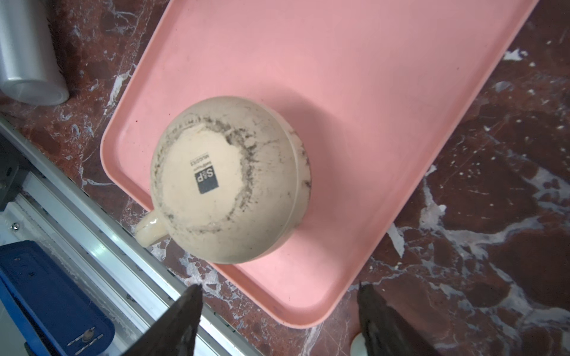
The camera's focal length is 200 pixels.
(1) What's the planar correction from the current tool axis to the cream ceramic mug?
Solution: 2 cm left, 5 cm up
